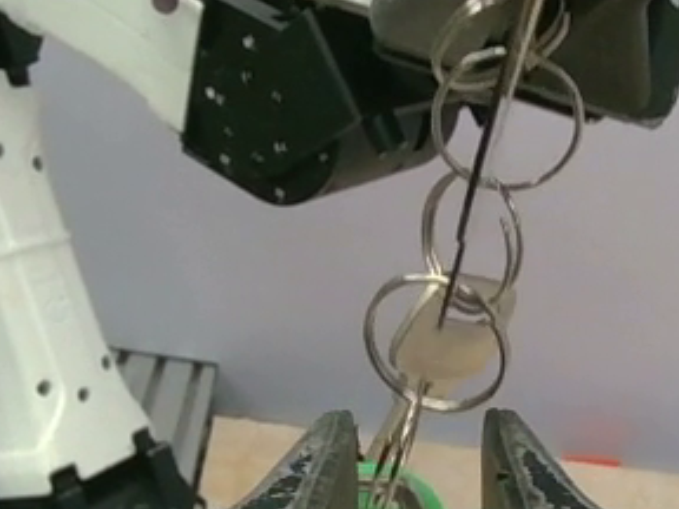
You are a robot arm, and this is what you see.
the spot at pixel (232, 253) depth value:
32 inches
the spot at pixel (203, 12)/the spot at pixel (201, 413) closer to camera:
the spot at pixel (203, 12)
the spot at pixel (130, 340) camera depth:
33 inches
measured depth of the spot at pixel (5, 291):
19 inches
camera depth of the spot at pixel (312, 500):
4 inches
